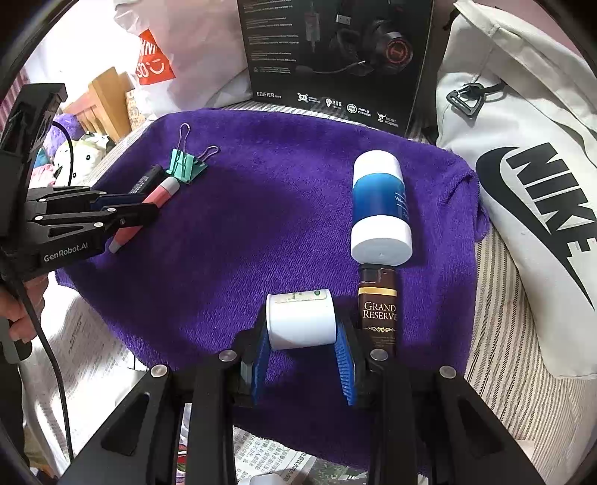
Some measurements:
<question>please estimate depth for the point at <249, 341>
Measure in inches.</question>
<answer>3.4 inches</answer>
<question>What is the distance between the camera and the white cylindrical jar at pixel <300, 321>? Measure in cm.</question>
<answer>10.1 centimetres</answer>
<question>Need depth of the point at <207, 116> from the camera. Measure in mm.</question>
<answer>197 millimetres</answer>
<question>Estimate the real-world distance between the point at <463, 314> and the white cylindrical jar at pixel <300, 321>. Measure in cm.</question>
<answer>8.3 centimetres</answer>
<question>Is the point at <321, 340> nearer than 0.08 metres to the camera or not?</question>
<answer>nope</answer>
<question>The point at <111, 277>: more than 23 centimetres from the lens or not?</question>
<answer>nope</answer>
